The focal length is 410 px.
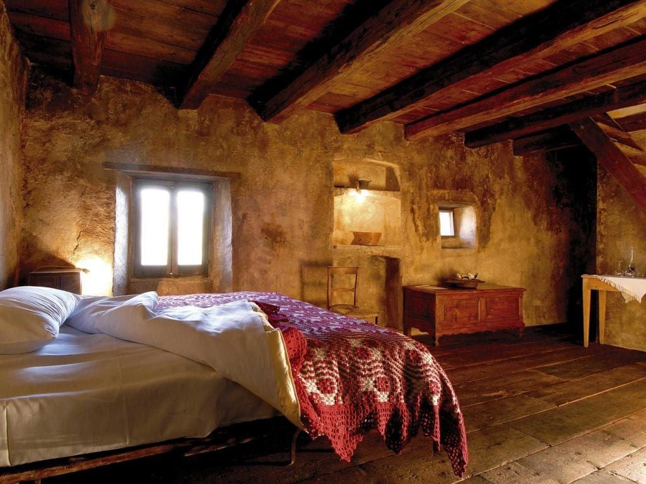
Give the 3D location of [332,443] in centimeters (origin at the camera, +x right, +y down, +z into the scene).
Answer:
(4, 81, 165)

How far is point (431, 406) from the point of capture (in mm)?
1888

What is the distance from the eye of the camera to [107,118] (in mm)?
3842

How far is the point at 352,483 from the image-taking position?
1.98m

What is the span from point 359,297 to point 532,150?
3.36 meters

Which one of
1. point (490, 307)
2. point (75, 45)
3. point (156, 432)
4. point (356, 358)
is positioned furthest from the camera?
point (490, 307)

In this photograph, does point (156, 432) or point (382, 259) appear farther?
point (382, 259)

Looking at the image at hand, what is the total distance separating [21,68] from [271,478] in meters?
3.66

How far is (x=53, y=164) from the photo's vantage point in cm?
365

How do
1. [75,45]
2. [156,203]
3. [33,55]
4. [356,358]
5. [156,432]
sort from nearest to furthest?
[156,432]
[356,358]
[75,45]
[33,55]
[156,203]

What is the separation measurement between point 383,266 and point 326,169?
59.3 inches

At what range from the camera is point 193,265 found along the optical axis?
4.51 meters

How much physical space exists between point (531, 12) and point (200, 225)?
3554 mm

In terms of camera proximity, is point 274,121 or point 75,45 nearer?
point 75,45

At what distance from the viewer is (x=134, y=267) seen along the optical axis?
4.25 metres

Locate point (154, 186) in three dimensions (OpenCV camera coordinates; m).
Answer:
(-1.77, -0.58, 4.33)

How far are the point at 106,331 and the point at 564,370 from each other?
12.9ft

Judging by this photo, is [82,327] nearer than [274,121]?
Yes

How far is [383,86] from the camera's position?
13.6 feet

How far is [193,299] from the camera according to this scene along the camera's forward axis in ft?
10.1

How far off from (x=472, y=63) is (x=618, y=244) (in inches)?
136

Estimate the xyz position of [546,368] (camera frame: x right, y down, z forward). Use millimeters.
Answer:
(2130, 1214, 3949)

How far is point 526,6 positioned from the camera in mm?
2742
